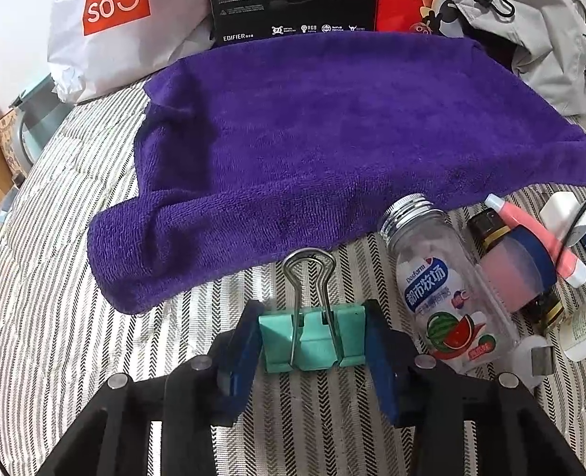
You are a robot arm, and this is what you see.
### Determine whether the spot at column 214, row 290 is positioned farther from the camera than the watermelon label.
yep

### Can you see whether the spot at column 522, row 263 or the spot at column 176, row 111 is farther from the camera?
the spot at column 176, row 111

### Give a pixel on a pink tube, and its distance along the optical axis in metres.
column 530, row 220, 0.130 meters

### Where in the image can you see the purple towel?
column 340, row 144

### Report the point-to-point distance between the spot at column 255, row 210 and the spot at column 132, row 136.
0.184 meters

